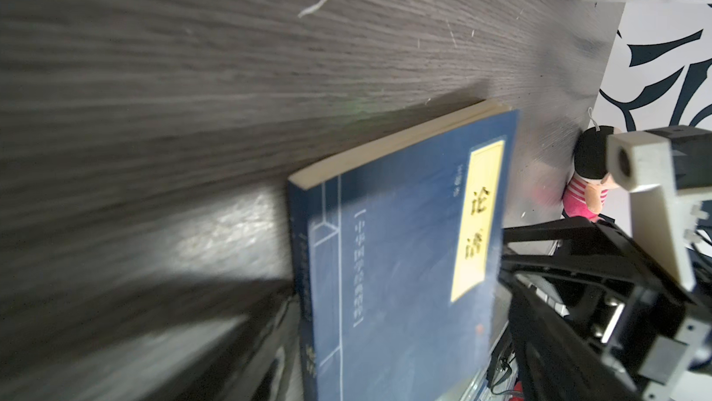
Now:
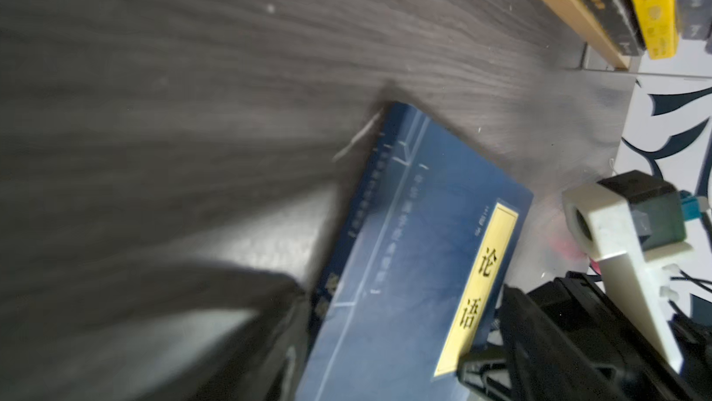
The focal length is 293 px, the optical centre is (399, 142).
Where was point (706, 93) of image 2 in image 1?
[682, 42]
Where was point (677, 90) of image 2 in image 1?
[655, 39]
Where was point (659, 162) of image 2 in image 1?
[633, 113]
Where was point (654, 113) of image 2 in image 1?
[631, 63]
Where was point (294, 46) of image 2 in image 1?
out of view
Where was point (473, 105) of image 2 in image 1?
[465, 0]
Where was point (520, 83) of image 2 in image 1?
out of view
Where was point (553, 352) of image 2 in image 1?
on the gripper
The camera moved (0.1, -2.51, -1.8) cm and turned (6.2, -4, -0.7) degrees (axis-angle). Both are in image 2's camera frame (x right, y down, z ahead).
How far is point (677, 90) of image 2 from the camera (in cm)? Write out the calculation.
Match in image 1: (655, 39)
Lens distortion: small, but non-square pixels can throw off triangulation
Depth: about 58.4 cm
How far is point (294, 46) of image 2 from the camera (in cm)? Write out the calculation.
Match in image 1: out of view, so can't triangulate
Depth: about 7.6 cm
